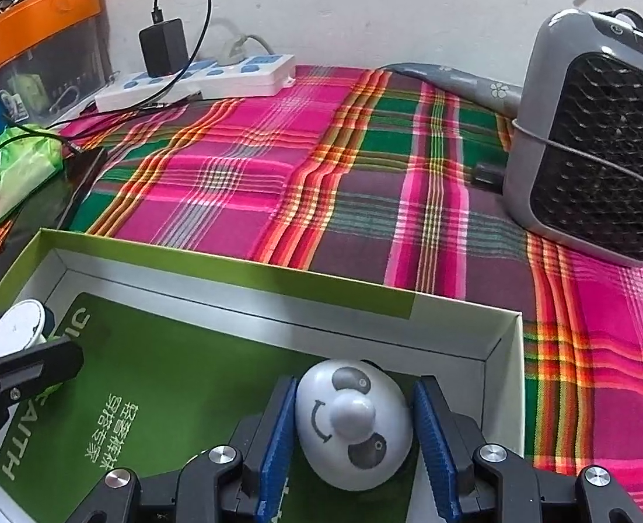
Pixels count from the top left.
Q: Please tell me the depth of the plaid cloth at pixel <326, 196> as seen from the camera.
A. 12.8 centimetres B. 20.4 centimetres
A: B.
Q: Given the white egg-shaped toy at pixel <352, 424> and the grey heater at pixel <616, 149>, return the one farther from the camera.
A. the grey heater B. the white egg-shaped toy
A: A.
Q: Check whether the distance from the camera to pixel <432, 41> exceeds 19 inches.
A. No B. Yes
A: A.
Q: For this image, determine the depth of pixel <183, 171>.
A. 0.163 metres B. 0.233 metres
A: B.
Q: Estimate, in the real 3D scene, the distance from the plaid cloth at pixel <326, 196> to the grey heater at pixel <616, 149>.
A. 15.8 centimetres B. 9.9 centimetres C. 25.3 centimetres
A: A.
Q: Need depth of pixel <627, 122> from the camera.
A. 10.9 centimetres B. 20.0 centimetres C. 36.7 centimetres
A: A.
